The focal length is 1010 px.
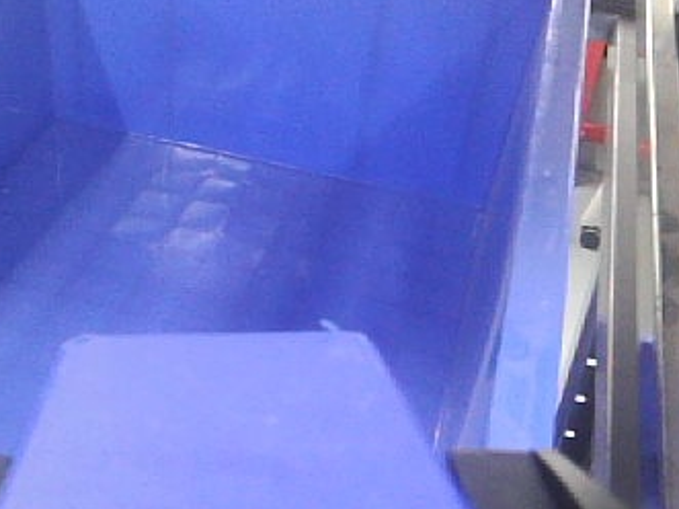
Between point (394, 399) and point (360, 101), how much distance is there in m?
0.553

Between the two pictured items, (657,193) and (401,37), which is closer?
(401,37)

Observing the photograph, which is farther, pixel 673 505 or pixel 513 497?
pixel 673 505

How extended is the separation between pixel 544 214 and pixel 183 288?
0.850 ft

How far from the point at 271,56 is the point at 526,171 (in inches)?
11.00

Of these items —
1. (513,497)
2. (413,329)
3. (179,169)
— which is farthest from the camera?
(179,169)

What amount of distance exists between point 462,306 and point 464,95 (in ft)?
0.435

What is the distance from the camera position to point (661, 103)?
2.572 feet

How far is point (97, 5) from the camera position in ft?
2.122

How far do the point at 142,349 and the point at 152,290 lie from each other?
46.5 centimetres

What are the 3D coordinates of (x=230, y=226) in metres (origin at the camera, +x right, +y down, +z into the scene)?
(-0.067, -0.017, 0.626)

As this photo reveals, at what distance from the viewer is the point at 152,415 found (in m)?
0.098

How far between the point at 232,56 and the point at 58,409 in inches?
22.39

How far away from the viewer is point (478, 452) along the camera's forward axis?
11.6 centimetres

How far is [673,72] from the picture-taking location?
827 millimetres

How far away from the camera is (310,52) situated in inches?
24.94

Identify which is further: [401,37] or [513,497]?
[401,37]

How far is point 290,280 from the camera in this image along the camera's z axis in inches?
23.34

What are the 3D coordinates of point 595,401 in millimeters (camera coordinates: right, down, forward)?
(132, 76, 546)

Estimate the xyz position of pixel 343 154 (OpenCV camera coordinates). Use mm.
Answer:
(3, -65, 666)

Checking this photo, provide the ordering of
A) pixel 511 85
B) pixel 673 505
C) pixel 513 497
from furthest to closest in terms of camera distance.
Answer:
pixel 511 85 → pixel 673 505 → pixel 513 497

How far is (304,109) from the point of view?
2.151ft

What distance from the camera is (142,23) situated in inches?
25.50
